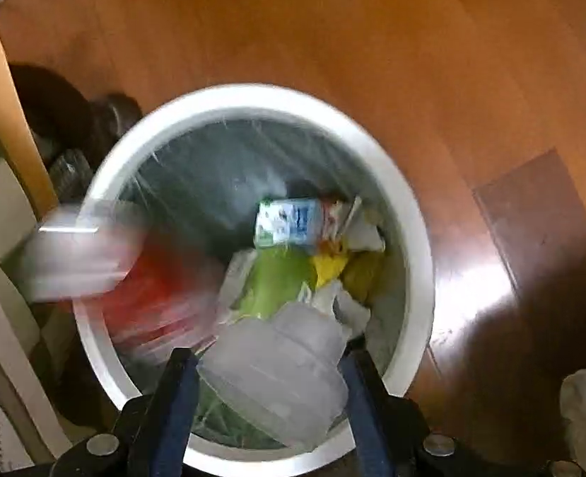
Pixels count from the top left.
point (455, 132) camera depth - 47.4 centimetres
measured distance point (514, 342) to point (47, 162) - 64.1 centimetres
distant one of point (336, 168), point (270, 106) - point (336, 168)
